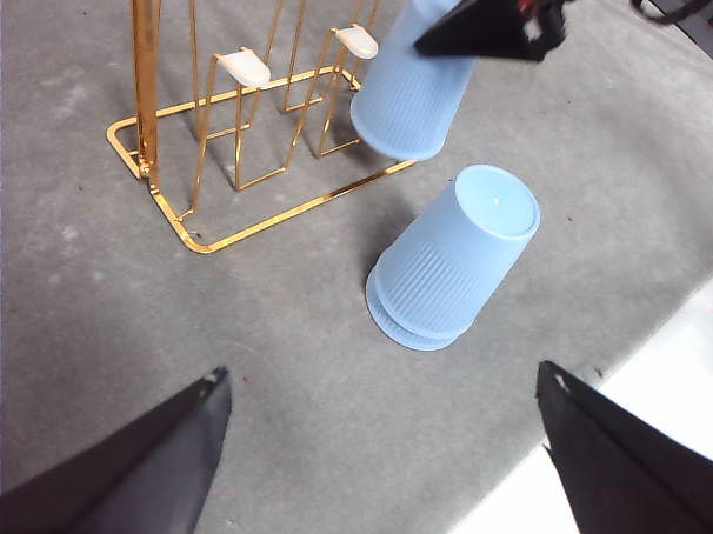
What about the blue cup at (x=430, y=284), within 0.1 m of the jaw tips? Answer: No.
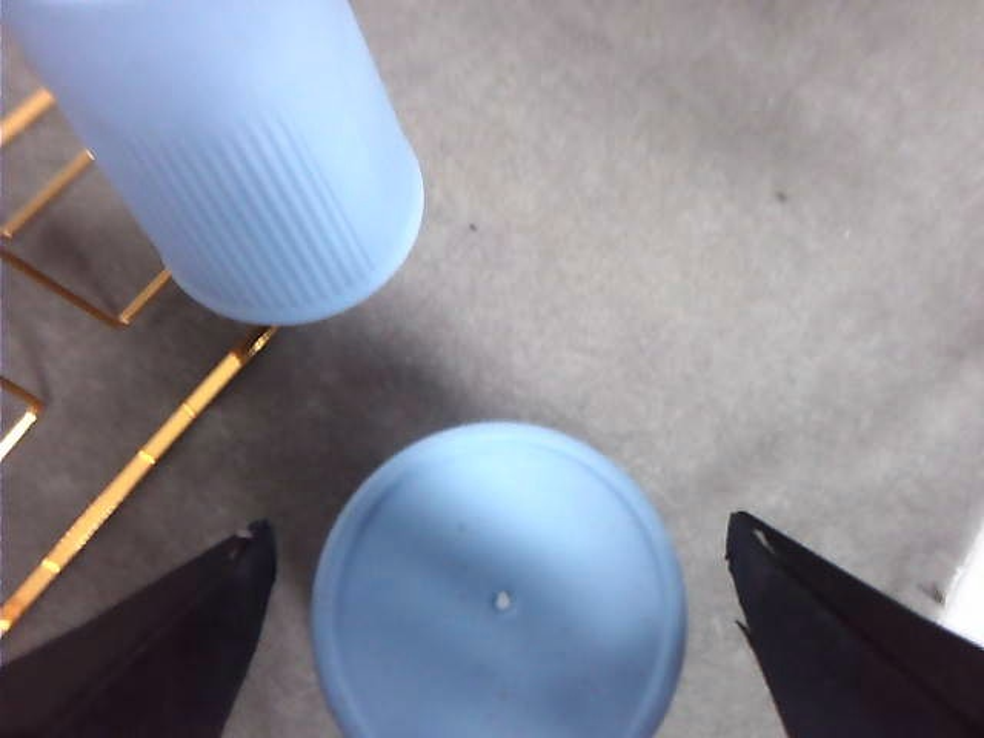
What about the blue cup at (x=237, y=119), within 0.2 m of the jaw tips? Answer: Yes.
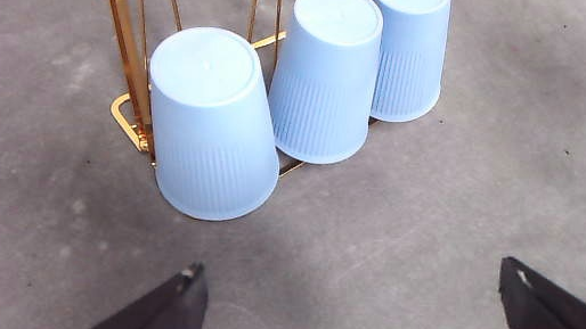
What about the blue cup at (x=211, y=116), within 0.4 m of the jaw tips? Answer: Yes.
